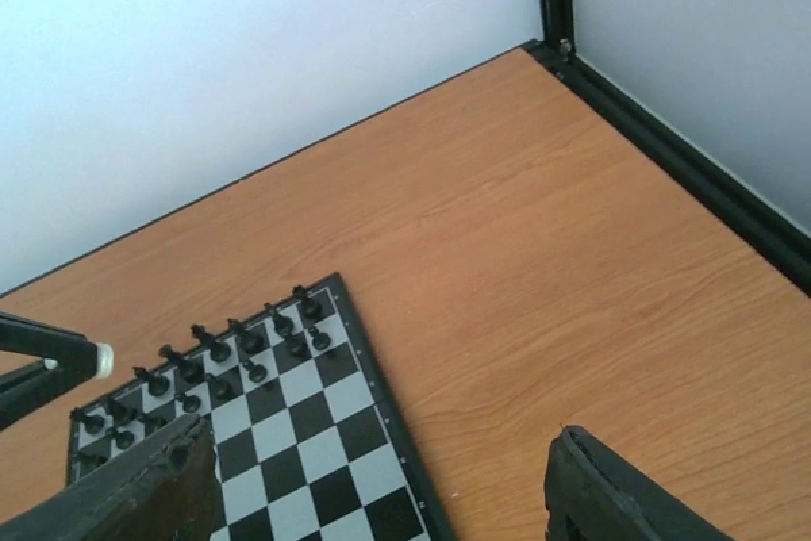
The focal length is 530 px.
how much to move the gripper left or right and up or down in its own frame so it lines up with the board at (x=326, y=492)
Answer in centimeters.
left 3.9, down 22.9
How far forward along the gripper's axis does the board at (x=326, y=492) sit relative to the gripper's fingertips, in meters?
0.174
